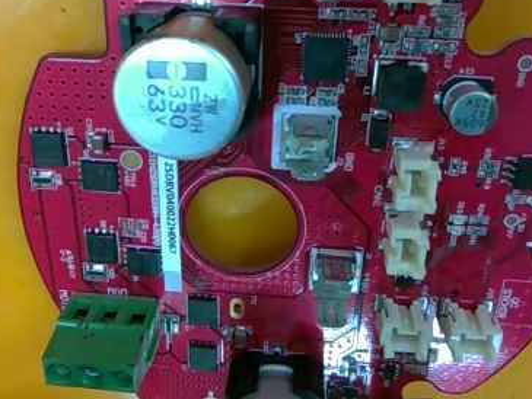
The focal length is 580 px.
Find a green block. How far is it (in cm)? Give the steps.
Pixel: (91, 342)
Endpoints: (51, 336), (156, 347)
Apparent size = √((156 - 51)² + (347 - 336)²) = 106 px
Real size ≈ 1.8 cm
Depth = focal length · real size / apparent size = 580 · 1.8 / 106 = 9.8 cm
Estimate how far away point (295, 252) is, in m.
0.094
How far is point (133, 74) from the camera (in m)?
0.067
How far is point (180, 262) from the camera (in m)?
0.097
